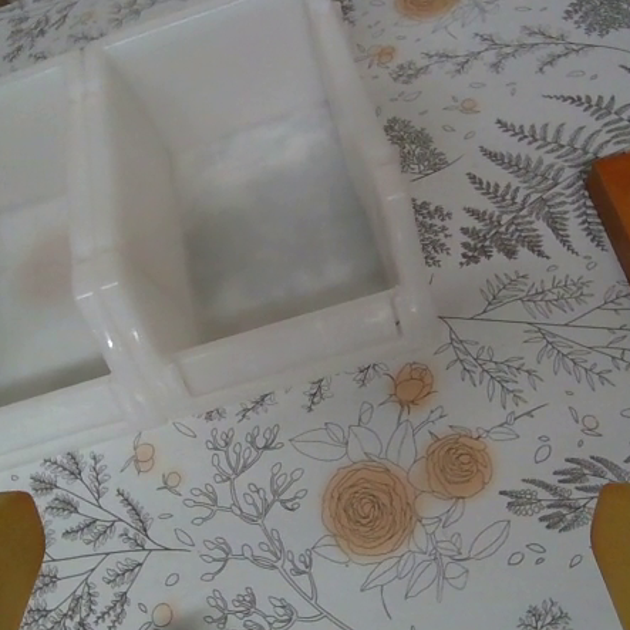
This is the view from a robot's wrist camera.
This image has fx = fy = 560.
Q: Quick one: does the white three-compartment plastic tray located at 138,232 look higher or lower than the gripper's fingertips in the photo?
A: higher
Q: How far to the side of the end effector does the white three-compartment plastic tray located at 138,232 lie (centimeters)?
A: left 7.4 cm
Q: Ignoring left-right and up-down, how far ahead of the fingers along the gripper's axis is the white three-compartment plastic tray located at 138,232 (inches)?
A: approx. 6.3 in
